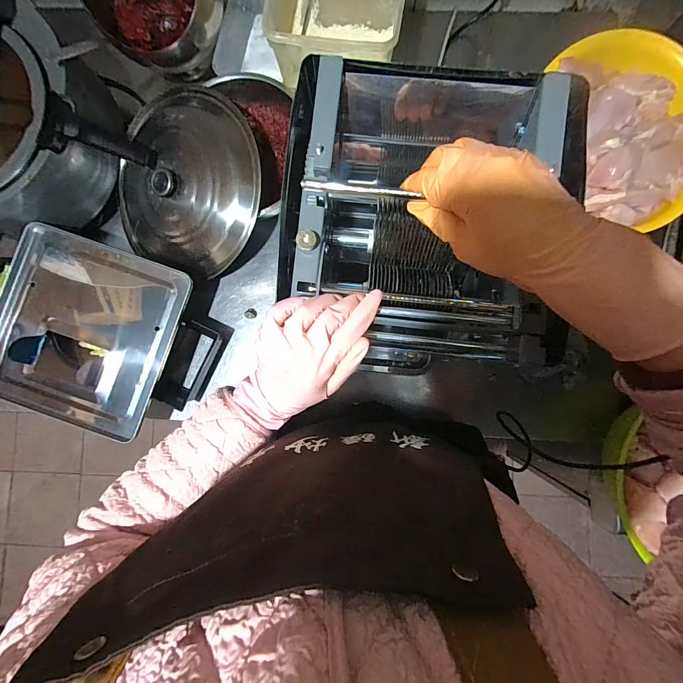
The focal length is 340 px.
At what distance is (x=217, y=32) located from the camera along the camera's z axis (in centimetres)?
57.5

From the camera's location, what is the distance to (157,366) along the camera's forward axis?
1.775 feet

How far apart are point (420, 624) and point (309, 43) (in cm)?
64.2

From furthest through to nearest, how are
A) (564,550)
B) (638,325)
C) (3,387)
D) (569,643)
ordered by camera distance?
(3,387) > (638,325) > (564,550) > (569,643)

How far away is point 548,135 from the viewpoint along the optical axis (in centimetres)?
31.8

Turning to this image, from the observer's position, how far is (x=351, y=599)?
151mm

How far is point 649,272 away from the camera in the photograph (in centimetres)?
19.7

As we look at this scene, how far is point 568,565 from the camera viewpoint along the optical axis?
6.39 inches

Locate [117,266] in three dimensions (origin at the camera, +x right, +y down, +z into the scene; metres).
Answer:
(-0.364, -0.121, 0.550)

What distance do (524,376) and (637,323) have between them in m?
0.424

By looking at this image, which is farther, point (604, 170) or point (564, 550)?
point (604, 170)

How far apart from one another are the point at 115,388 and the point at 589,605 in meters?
0.616

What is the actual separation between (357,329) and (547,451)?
0.558 meters

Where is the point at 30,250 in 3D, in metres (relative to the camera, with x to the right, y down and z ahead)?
(-0.514, -0.151, 0.558)

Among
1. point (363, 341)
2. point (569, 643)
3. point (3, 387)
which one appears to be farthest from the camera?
point (3, 387)

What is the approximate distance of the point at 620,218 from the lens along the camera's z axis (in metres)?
0.522

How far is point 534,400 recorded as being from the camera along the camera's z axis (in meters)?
0.605

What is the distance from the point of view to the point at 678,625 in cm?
17.3

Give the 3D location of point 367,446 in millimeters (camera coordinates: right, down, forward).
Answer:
(21, 84, 272)

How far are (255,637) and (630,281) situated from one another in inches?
10.46

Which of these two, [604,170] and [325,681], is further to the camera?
[604,170]

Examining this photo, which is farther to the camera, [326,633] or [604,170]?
[604,170]

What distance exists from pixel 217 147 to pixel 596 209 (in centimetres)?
61.1
